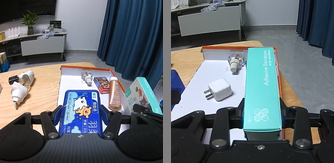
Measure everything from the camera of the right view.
the white plug adapter @ 220,89_width: 4.3 cm
spatial distance the teal bandage box @ 262,86 to the white plug adapter @ 220,89: 18.9 cm
camera-nearest of the teal bandage box @ 262,86 and the white plug adapter @ 220,89: The teal bandage box
